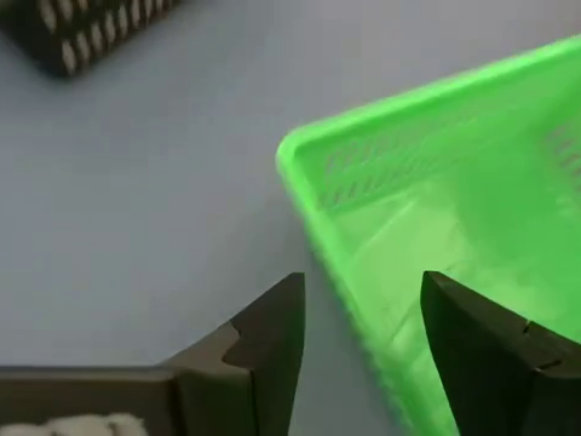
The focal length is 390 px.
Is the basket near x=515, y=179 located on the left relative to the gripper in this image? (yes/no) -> no
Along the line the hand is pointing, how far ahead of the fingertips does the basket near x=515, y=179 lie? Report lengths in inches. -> Approx. 3.6 inches.
